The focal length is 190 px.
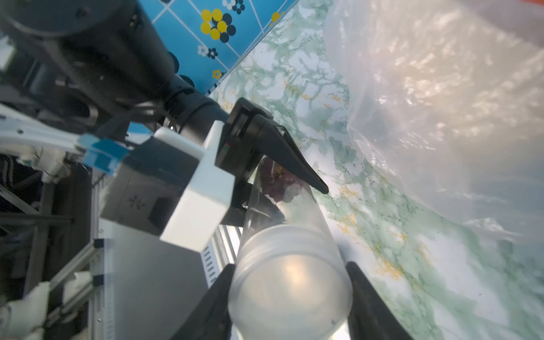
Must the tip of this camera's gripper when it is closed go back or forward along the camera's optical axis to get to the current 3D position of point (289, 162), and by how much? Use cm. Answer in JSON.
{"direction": "forward", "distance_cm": 5.7}

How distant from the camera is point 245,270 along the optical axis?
0.071 metres

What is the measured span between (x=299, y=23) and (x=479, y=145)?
52.7 centimetres

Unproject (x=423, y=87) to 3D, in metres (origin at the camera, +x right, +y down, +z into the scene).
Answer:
(0.071, -0.037, 0.095)

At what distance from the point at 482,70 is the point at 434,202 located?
0.070 meters

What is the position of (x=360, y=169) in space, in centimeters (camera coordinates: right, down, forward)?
(13.6, 0.5, 33.2)

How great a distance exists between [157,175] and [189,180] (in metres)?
0.012

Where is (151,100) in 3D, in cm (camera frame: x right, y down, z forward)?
(-10.8, -5.1, 15.5)

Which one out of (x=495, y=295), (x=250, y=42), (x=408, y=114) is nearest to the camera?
(x=408, y=114)

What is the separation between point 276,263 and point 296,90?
416 millimetres

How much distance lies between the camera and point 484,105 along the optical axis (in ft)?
0.259

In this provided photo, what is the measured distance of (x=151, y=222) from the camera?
0.260 ft

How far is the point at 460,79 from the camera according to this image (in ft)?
0.272

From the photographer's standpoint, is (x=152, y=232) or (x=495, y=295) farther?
(x=495, y=295)

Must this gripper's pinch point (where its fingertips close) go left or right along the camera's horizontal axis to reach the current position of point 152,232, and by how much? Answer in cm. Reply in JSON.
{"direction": "left", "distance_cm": 5.6}

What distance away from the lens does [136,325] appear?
447mm

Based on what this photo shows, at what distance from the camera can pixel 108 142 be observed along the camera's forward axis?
0.084 m

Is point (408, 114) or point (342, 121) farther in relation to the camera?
point (342, 121)

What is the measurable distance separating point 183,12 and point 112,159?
577 millimetres

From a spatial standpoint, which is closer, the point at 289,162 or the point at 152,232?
the point at 152,232

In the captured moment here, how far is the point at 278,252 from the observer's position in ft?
0.232

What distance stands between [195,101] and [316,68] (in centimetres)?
34.0

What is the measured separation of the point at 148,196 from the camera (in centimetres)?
7.5

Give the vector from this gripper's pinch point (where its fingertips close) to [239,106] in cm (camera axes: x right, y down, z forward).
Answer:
(-3.4, -9.4, 5.3)

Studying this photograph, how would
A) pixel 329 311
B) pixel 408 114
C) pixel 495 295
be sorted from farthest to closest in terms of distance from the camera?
pixel 495 295 > pixel 408 114 > pixel 329 311

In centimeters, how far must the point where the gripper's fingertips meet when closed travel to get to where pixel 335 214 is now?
25.4

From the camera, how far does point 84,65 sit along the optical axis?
4.44 inches
